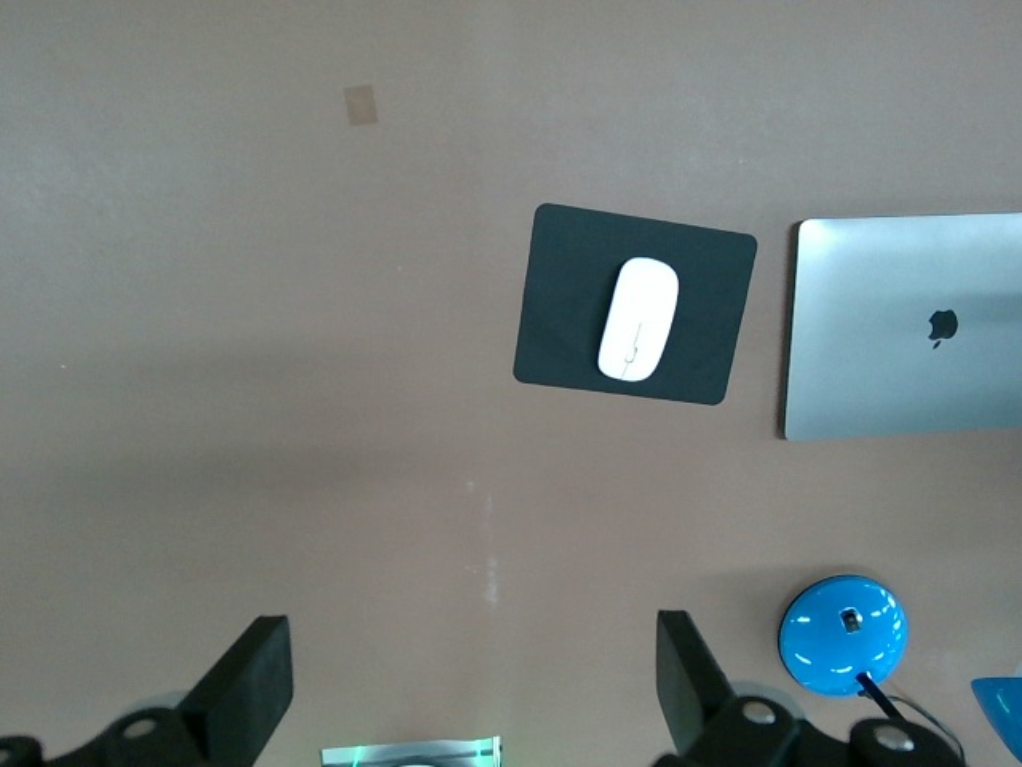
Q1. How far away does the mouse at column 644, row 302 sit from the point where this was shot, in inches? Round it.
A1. roughly 22 in

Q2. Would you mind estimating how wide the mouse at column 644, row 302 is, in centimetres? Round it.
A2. roughly 6 cm

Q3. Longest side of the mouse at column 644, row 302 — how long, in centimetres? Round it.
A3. roughly 11 cm

